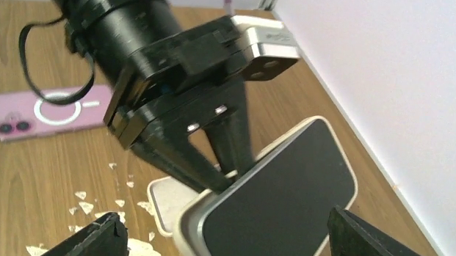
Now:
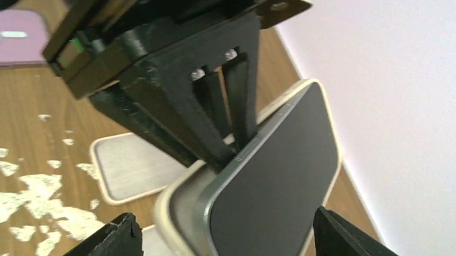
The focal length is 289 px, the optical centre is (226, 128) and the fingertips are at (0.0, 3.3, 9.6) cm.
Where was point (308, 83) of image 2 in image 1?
[310, 121]
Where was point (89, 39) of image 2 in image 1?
[125, 111]
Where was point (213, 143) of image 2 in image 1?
[212, 175]
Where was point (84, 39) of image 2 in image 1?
[122, 111]
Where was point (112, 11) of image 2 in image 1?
[136, 93]
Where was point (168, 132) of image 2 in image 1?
[180, 169]
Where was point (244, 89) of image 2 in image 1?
[238, 132]
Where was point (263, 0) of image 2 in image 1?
[238, 70]
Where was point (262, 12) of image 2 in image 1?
[260, 70]
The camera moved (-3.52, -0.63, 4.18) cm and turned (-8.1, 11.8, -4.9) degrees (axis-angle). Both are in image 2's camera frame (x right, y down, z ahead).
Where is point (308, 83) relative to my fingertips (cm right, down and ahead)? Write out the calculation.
In image 1: (310, 121)
Lens distortion: small
Without the rotation = (310, 121) rotated by (8.1, -11.8, 4.9) degrees = (251, 85)
Disparity in x = 251 − 308 = -57 px
Pixels from centre = 251 − 226 = 25 px
Depth = (focal length × move right − pixels from centre × move ahead) / disparity = (289 × (-3.52) − 25 × 4.18) / (-57) = (-1017.28 − 104.5) / (-57) = -1121.78 / (-57) = 19.7 cm
Right of the camera = (x − centre x) × depth / focal length = (308 − 226) × 19.7 / 289 = 5.6 cm
Down from the camera = (y − centre y) × depth / focal length = (83 − 128) × 19.7 / 289 = -3.1 cm
From the fingertips = (right, down, depth) − fingertips = (5.6, -3.1, 19.7) − (0.0, 3.3, 9.6) = (5.6, -6.4, 10.1) cm
Would the fingertips close on that exact spot? no
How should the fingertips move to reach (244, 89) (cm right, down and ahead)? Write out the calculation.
In image 1: (238, 132)
Lens distortion: small
Without the rotation = (238, 132) rotated by (8.1, -11.8, 4.9) degrees = (179, 89)
Disparity in x = 179 − 244 = -65 px
Pixels from centre = 179 − 226 = -47 px
Depth = (focal length × move right − pixels from centre × move ahead) / disparity = (289 × (-3.52) − (-47) × 4.18) / (-65) = (-1017.28 − (-196.46)) / (-65) = -820.82 / (-65) = 12.6 cm
Right of the camera = (x − centre x) × depth / focal length = (244 − 226) × 12.6 / 289 = 0.8 cm
Down from the camera = (y − centre y) × depth / focal length = (89 − 128) × 12.6 / 289 = -1.7 cm
From the fingertips = (right, down, depth) − fingertips = (0.8, -1.7, 12.6) − (0.0, 3.3, 9.6) = (0.8, -5.0, 3.0) cm
Would the fingertips close on that exact spot? no
